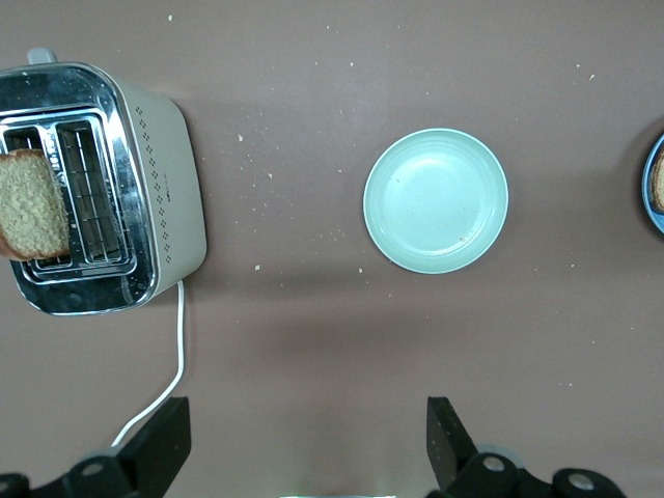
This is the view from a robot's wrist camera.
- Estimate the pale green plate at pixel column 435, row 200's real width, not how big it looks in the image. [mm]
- About 199 millimeters
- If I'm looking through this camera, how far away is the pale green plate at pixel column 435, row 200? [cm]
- About 56.7 centimeters
